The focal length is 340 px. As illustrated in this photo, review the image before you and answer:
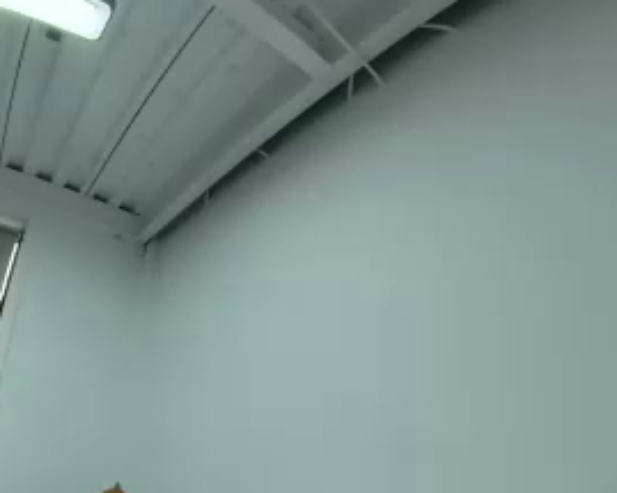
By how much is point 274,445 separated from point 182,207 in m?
1.806

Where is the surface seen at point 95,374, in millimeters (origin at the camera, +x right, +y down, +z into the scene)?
(-1454, 875, 2013)

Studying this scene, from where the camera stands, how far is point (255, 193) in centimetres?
208.3

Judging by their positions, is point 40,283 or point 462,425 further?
point 40,283

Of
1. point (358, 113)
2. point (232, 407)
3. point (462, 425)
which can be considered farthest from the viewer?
point (358, 113)

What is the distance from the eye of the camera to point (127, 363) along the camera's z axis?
2.242 metres

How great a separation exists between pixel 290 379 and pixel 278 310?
327 millimetres

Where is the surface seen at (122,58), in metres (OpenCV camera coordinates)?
(-0.854, -1.043, 1.637)

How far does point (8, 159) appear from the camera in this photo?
6.591ft

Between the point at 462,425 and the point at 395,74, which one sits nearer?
the point at 462,425

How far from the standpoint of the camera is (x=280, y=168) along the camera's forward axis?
2.008 meters

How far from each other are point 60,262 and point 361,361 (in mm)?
2262

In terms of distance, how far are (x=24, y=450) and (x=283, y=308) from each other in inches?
74.10

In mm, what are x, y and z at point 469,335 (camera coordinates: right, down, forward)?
(467, 227, 1031)

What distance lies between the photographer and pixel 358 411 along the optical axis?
1.124 m

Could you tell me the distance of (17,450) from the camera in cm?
137.8

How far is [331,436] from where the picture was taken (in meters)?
1.132

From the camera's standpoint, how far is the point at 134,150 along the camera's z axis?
2.205 meters

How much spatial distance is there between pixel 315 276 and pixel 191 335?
0.904 meters

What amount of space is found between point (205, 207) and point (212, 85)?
862mm

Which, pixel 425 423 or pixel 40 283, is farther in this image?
pixel 40 283

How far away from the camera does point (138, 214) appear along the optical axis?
2815 mm

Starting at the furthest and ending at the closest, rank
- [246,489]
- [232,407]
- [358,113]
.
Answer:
1. [358,113]
2. [232,407]
3. [246,489]
